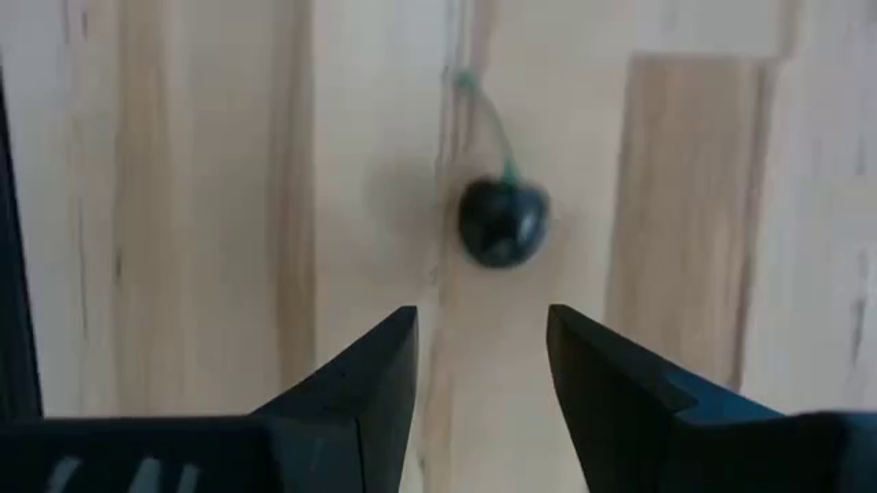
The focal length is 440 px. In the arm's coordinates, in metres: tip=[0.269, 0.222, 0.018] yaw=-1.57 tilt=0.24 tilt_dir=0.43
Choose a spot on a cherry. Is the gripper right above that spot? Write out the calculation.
Cherry: at (503, 222)
Where the gripper would land: (488, 303)
Gap right in the picture ~ 0.004 m
Gap up in the picture ~ 0.025 m
Picture right, in the arm's axes = (cos(yaw), sin(yaw)) = (cos(-1.57), sin(-1.57)) = (0.001, -1.000)
Picture up, in the arm's axes = (-sin(yaw), cos(yaw)) = (1.000, 0.001)
Move = gap right * picture right + gap up * picture up = 0.004 * (0.001, -1.000) + 0.025 * (1.000, 0.001) = (0.025, -0.004) m
Goal = tip + move = (0.269, 0.222) + (0.025, -0.004) = (0.294, 0.218) m
Length of the move = sqrt(0.025**2 + (-0.004)**2) = 0.025 m
Lined up (within 0.02 m)? 0.025 >= 0.02, so no
